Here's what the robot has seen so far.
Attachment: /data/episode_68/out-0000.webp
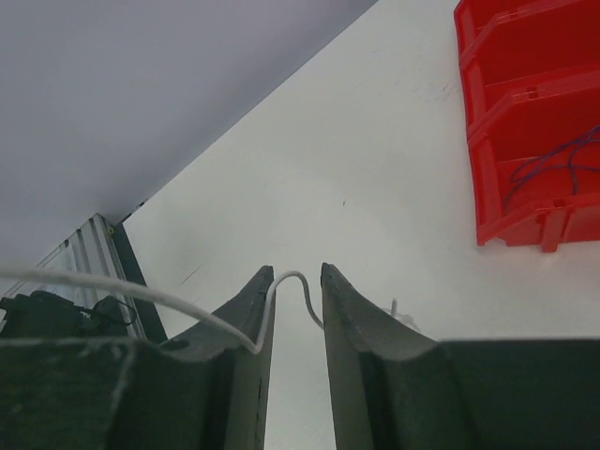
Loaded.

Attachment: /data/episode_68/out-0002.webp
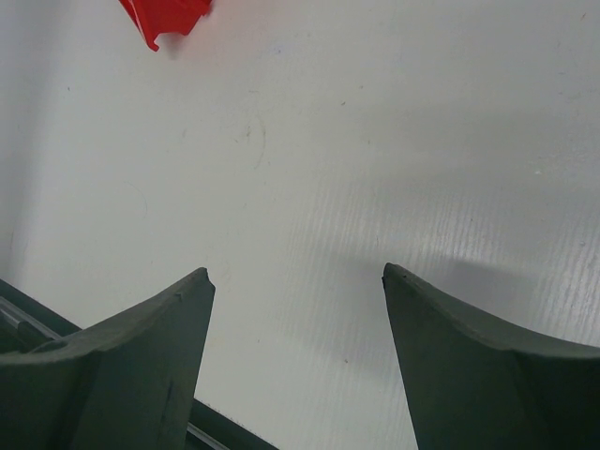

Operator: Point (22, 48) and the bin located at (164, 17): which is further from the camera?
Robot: point (22, 48)
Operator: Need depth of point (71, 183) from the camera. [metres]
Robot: 0.437 m
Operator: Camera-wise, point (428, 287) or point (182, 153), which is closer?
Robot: point (428, 287)
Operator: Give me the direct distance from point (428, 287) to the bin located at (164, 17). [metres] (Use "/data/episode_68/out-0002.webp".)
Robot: 0.335 m
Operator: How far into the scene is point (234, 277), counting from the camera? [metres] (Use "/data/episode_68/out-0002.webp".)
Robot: 0.306 m
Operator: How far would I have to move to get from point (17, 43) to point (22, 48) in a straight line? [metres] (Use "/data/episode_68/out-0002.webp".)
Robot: 0.018 m
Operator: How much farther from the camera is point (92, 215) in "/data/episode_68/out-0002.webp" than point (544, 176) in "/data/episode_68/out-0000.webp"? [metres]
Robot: 0.060 m
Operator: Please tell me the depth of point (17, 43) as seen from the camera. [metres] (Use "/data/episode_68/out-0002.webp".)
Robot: 0.534 m
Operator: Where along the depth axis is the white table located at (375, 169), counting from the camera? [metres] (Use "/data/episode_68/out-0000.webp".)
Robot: 0.450 m
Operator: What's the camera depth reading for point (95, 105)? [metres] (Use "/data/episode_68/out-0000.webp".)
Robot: 0.567 m
